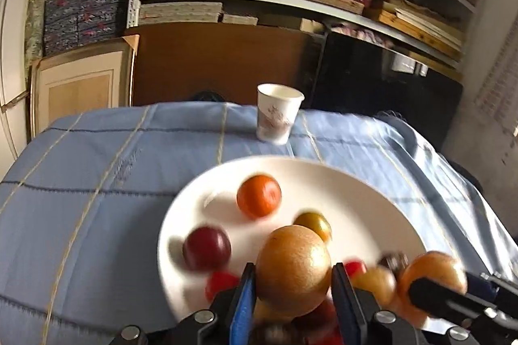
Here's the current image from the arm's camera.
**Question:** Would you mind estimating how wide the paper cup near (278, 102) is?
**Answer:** Roughly 6.1 centimeters

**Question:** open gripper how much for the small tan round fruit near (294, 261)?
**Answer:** Roughly 3.6 centimeters

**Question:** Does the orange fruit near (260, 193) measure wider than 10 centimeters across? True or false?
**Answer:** False

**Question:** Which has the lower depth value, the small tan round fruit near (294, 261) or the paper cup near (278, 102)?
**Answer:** The small tan round fruit

